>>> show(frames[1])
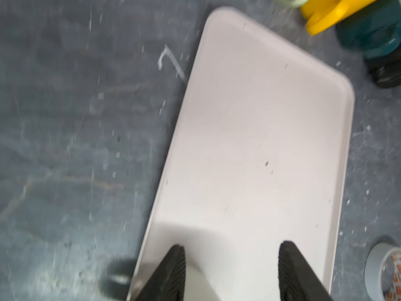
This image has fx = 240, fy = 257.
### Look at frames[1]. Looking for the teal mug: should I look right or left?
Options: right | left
right

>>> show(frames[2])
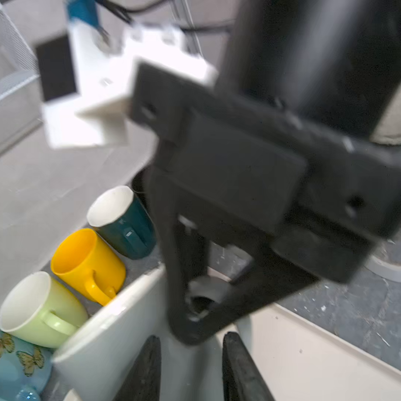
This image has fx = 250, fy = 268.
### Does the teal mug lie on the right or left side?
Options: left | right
left

